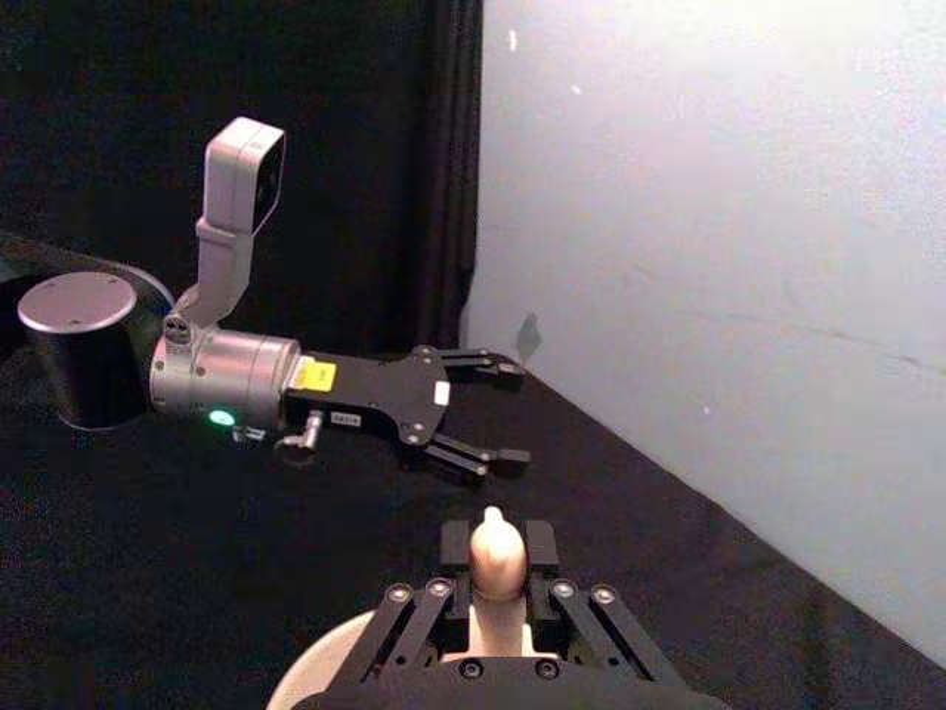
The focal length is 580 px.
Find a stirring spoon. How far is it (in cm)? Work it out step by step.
Location: (497, 553)
Edges: (469, 554), (526, 554)
Apparent size = 526 - 469 = 57 px
Actual size ~ 1.5 cm
Distance from the camera = focal length * actual size / apparent size = 580 * 1.5 / 57 = 15.3 cm
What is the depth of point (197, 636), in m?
0.328
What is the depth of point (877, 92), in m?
0.384
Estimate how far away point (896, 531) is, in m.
0.387
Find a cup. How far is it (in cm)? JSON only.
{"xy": [297, 681], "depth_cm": 22.8}
